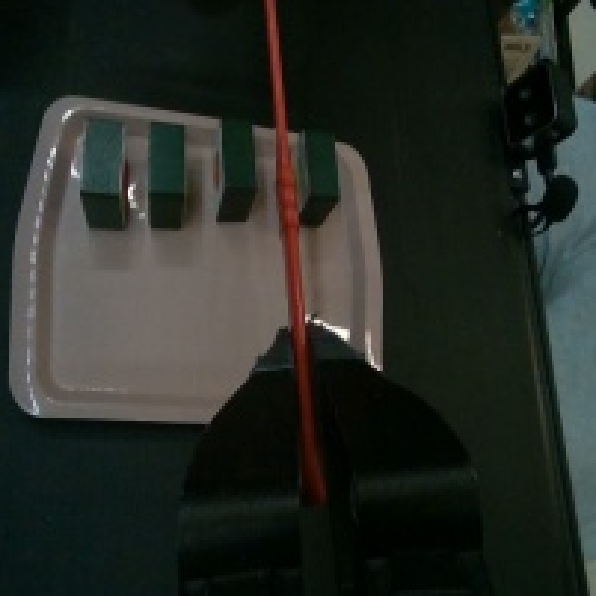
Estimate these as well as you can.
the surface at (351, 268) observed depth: 31.2 centimeters
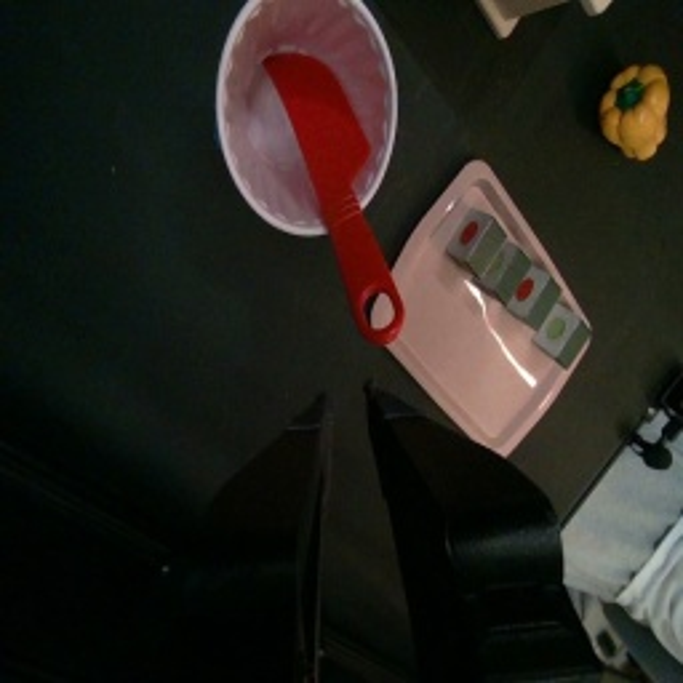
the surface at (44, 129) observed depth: 29.0 centimeters
